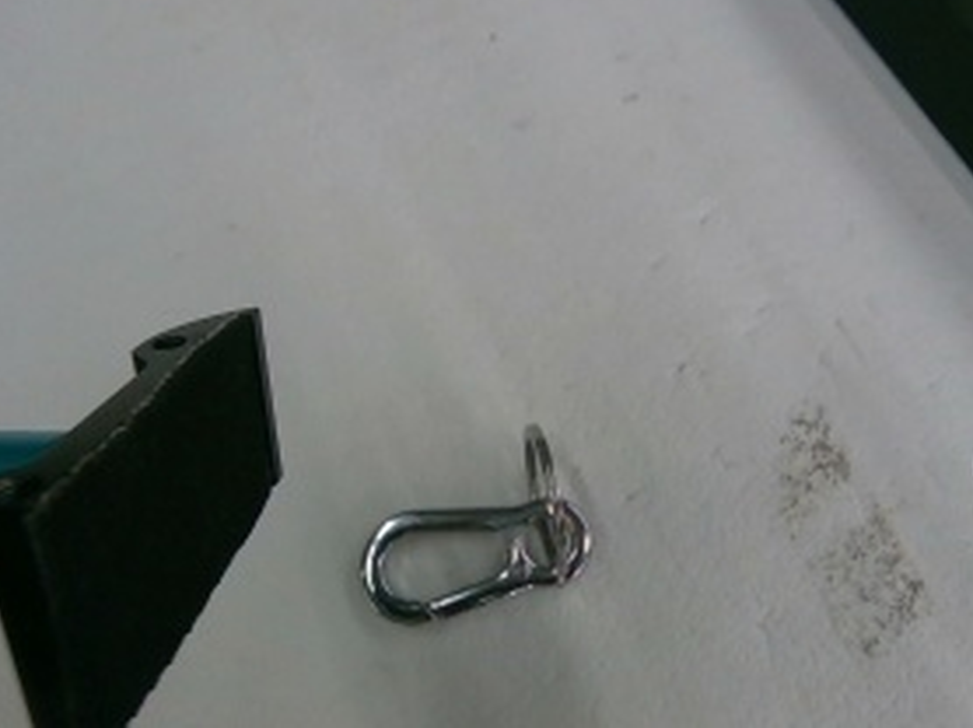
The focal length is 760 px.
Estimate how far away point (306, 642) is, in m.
0.157
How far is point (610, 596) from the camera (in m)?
0.163
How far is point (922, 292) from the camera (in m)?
0.197
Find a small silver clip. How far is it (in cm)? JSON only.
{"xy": [547, 516], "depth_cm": 16.7}
